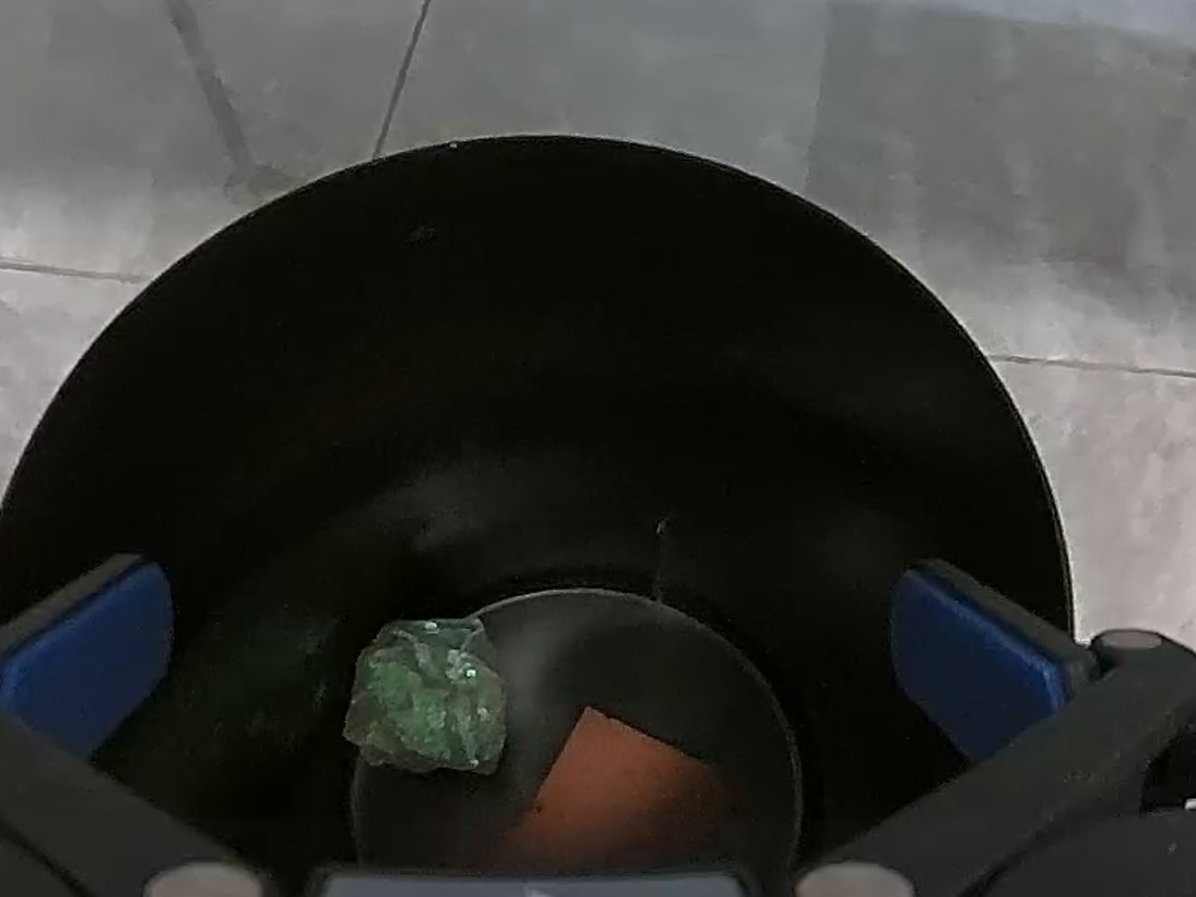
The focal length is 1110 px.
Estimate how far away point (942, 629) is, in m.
0.112
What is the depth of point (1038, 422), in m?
0.499
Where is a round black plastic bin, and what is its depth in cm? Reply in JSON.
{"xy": [533, 307], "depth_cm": 29.6}
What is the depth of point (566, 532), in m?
0.401
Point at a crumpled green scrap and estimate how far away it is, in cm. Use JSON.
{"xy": [425, 698], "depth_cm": 39.9}
